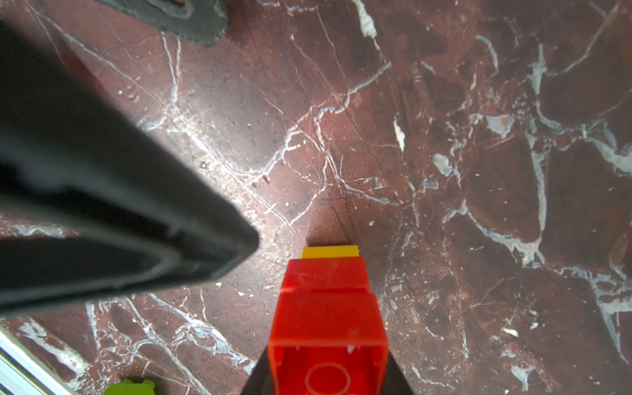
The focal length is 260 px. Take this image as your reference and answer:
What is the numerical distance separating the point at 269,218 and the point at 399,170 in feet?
0.253

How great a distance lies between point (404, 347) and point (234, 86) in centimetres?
18.3

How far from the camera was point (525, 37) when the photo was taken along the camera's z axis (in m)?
0.117

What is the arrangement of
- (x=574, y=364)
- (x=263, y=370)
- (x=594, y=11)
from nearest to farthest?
1. (x=263, y=370)
2. (x=594, y=11)
3. (x=574, y=364)

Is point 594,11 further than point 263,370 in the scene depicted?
Yes

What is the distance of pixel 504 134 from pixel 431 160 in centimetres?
3.7

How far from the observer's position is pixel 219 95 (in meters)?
0.135

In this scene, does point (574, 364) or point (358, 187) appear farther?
point (574, 364)

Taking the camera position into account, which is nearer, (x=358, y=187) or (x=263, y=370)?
(x=263, y=370)

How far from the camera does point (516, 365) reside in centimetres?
17.3

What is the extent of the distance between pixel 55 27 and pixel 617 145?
0.282m

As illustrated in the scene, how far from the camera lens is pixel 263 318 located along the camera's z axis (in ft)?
0.575

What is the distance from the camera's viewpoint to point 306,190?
14.6 cm

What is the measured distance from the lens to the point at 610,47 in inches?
4.55

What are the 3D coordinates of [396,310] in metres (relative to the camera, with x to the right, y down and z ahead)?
(0.052, 0.068, 0.166)

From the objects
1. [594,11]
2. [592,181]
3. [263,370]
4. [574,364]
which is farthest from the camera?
[574,364]

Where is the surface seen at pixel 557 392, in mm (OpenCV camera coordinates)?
(173, 130, 177)

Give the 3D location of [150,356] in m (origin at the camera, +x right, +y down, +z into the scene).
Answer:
(-0.120, 0.108, 0.193)

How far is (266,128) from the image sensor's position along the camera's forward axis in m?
0.138

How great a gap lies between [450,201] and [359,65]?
8.3 cm

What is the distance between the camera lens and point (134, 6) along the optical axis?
9.9cm

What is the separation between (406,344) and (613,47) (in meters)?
0.183

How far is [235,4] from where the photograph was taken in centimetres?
12.3
